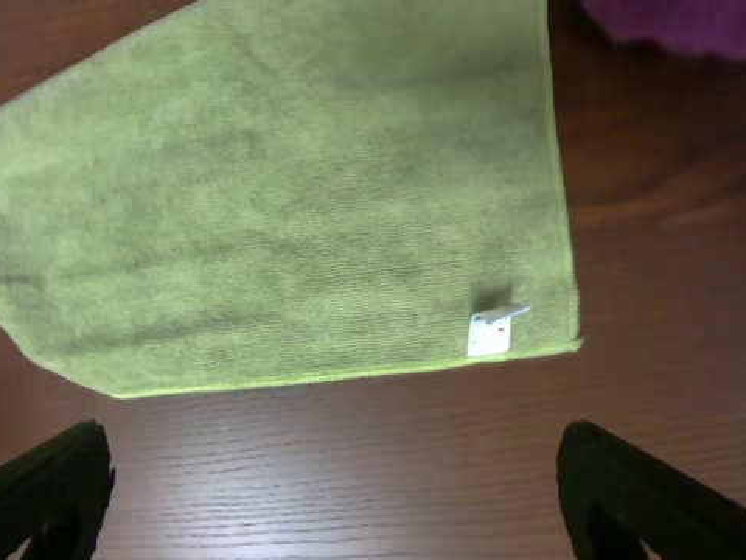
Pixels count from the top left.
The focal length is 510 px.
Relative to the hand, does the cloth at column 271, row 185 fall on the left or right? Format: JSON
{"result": "left"}
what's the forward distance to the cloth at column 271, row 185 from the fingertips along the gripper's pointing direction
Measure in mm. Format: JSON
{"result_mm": 192}
